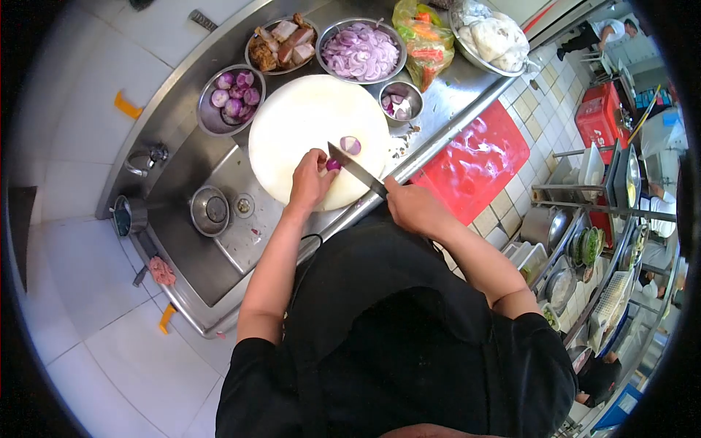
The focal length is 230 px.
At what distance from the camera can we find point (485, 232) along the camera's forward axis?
148.3 centimetres

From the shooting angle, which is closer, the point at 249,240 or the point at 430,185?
the point at 430,185

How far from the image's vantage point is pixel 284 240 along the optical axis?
0.423 m

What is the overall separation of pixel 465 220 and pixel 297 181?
2.491 feet

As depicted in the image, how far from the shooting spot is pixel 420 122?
2.051ft

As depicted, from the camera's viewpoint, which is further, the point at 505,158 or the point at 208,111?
the point at 505,158

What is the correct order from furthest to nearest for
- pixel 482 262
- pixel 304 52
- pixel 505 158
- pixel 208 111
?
pixel 505 158, pixel 208 111, pixel 304 52, pixel 482 262

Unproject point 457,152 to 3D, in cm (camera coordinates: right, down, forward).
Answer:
(45.8, -23.6, 88.1)

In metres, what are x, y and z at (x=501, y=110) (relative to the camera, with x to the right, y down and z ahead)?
(0.755, -0.484, 0.872)

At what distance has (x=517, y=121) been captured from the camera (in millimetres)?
1431

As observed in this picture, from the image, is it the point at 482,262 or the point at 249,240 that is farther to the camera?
the point at 249,240

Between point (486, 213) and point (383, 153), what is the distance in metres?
1.298

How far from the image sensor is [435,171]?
0.889 metres

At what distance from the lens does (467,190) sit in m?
0.890

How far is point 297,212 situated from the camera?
0.451 meters

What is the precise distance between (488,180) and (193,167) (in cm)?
132.0

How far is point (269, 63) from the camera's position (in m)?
0.502

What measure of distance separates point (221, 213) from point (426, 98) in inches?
39.85

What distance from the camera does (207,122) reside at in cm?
54.9

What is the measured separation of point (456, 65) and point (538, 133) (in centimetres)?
164.0

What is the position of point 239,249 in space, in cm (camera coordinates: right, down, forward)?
(-54.5, 20.6, 99.3)

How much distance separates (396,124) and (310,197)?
1.152 ft

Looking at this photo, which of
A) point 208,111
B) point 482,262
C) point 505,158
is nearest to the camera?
point 482,262
